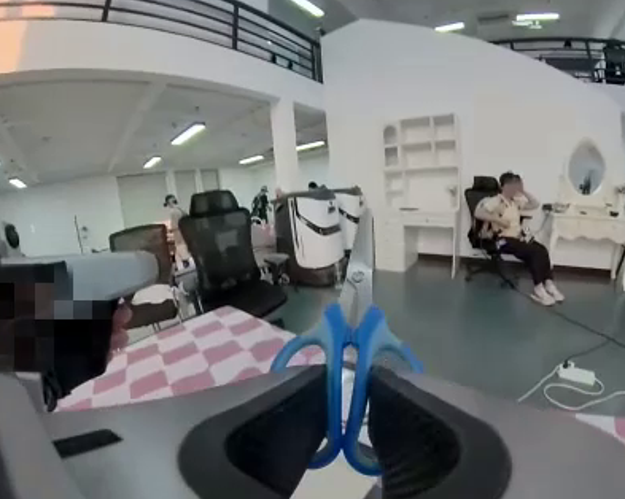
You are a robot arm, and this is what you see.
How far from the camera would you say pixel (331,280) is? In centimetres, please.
256 centimetres
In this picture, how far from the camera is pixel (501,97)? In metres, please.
1.90 metres
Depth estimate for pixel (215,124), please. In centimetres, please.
410 centimetres
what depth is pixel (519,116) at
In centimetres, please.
184 centimetres
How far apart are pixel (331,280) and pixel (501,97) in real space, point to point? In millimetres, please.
2821 millimetres
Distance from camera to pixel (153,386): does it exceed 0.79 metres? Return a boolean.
false
